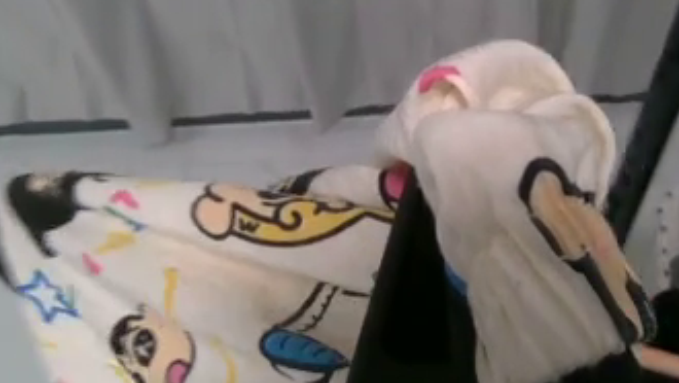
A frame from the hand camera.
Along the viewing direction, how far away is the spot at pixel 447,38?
142.0 centimetres or so.
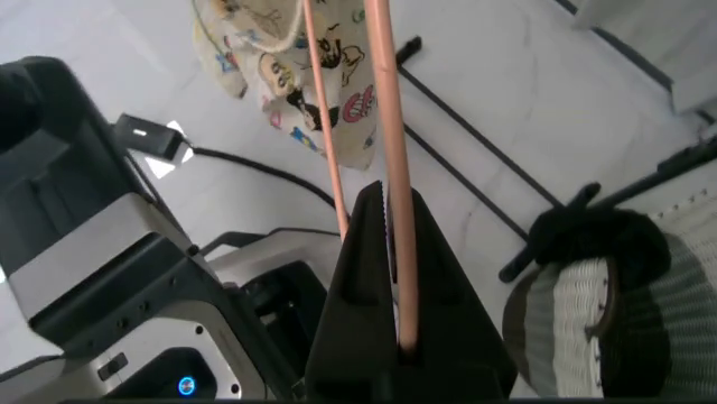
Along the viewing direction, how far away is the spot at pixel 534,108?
115.8 centimetres or so.
